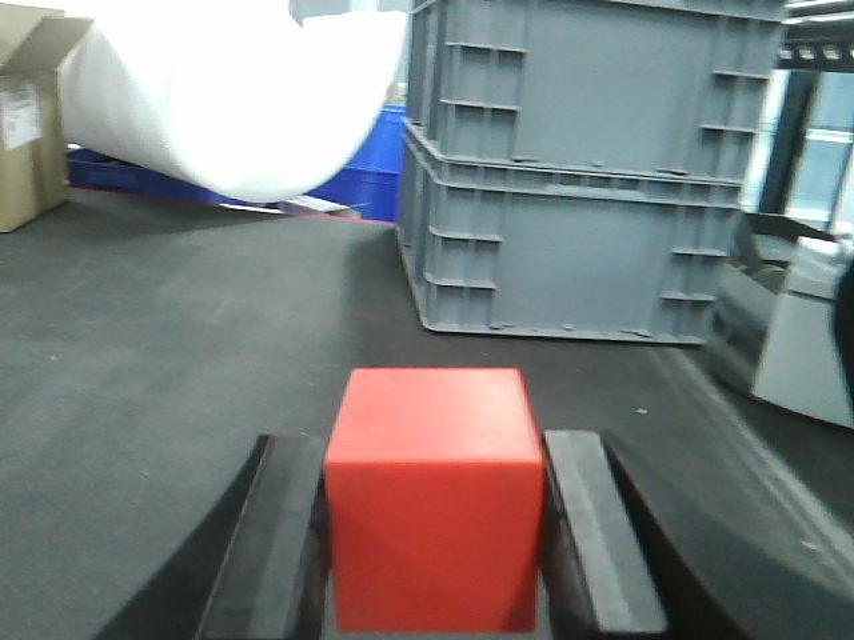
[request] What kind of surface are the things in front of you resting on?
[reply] A dark, flat surface
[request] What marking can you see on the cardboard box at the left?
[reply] It has a white label with print on its side.
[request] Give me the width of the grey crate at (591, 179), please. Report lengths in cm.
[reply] 21.7 cm
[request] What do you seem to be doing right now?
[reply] Gripping a red block
